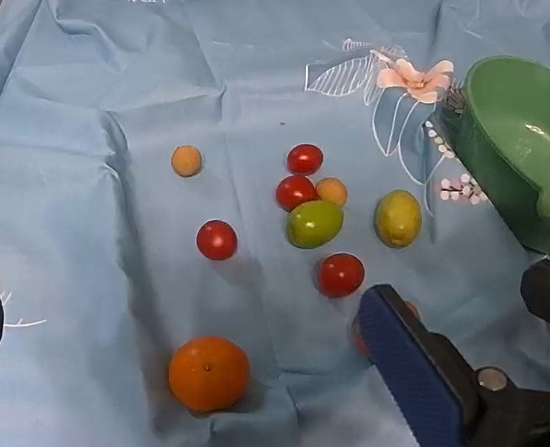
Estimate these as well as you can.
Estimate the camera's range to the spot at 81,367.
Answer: Approximately 24.2 cm.
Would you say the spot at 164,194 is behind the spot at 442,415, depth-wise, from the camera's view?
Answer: Yes.
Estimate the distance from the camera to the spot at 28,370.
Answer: Approximately 23.4 cm.
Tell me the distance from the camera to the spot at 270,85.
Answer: Approximately 38.8 cm.
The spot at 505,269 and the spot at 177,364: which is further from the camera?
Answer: The spot at 505,269.
